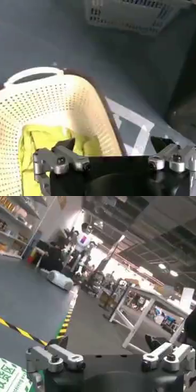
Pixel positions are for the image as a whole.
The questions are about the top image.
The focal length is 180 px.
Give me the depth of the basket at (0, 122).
Approximately 493 mm
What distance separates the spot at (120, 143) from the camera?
Approximately 404 mm
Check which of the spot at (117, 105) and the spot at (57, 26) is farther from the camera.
The spot at (57, 26)
